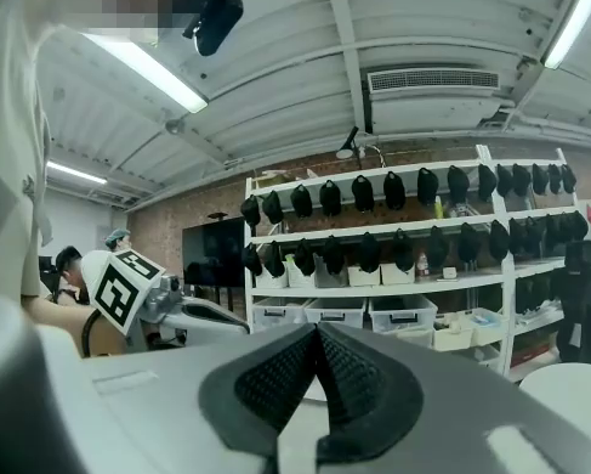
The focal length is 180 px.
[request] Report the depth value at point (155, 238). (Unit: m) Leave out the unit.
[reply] 3.2
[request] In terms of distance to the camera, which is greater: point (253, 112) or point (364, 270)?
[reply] point (253, 112)
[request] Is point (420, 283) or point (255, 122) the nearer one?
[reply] point (420, 283)
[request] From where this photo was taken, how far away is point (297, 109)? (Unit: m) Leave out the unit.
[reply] 1.8
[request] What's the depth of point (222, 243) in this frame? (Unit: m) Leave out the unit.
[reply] 1.9
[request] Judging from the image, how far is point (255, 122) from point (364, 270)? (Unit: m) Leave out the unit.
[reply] 2.0
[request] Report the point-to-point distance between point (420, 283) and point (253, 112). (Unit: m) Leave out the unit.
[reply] 2.3
